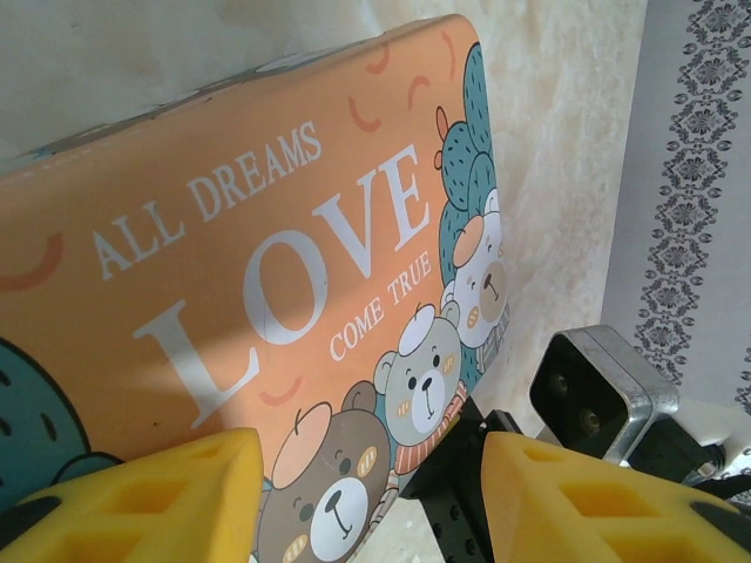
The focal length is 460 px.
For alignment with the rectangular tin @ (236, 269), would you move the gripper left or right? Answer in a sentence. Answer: In this image, the rectangular tin @ (236, 269) sits on the gripper's left.
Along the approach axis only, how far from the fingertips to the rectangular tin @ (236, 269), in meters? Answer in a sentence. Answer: The gripper's remaining advance to be level with the rectangular tin @ (236, 269) is 0.010 meters.
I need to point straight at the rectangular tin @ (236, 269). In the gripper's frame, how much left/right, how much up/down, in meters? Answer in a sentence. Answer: The gripper should go 0.026 meters to the left and 0.036 meters up.
